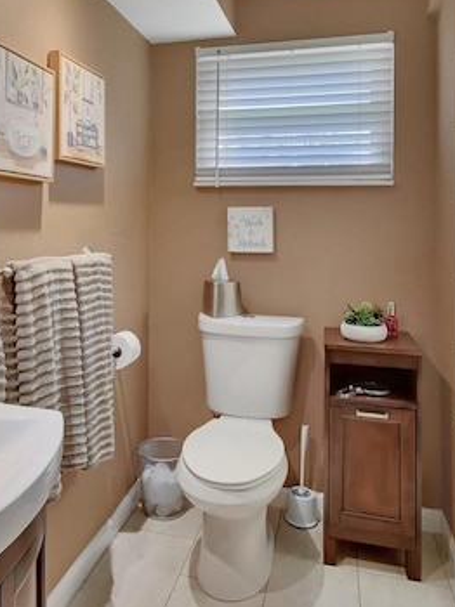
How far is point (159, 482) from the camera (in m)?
2.434
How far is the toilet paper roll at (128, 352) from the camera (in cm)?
203.7
